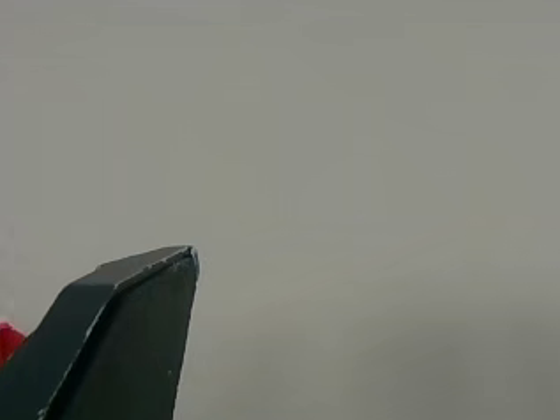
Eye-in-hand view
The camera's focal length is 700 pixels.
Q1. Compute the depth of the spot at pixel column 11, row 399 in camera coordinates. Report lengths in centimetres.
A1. 6.5 centimetres

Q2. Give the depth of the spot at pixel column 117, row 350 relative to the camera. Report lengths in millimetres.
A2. 75 millimetres

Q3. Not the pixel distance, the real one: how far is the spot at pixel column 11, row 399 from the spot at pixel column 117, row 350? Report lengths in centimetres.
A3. 1.3 centimetres

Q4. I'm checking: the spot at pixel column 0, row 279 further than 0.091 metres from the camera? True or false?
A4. true

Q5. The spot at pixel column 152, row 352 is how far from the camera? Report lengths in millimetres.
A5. 87 millimetres

